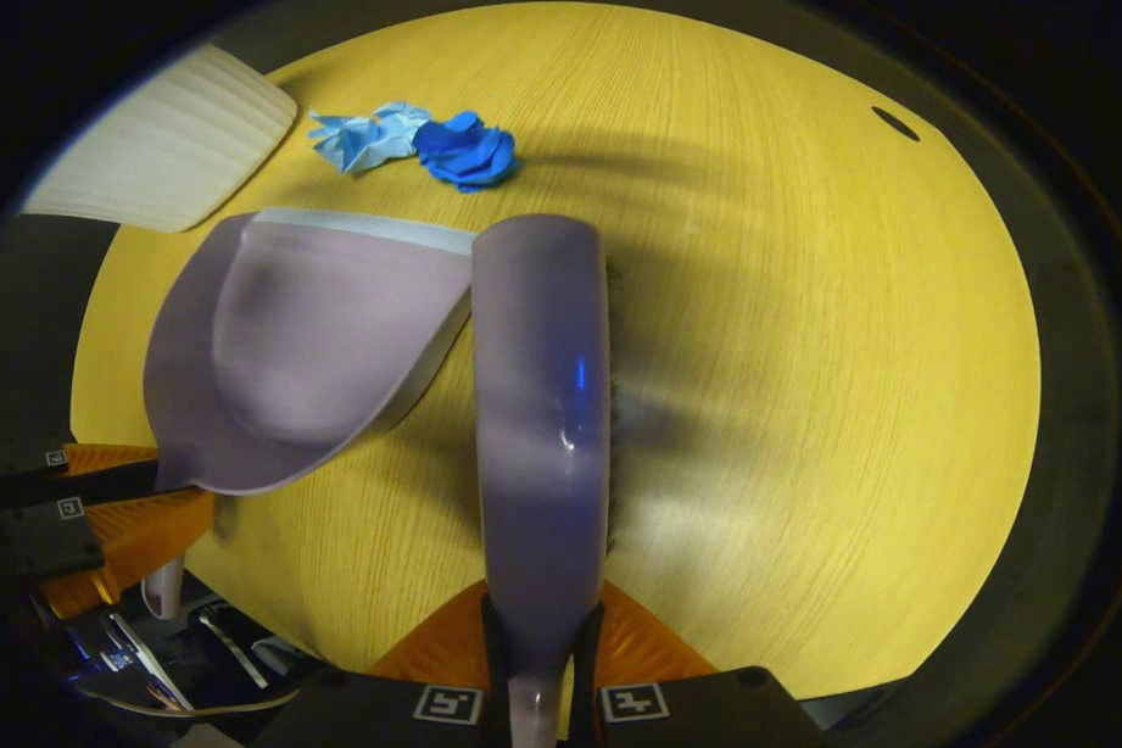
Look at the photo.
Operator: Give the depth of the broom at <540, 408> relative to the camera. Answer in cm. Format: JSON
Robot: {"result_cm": 9.7}
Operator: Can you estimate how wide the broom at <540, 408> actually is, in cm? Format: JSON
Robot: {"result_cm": 3.5}
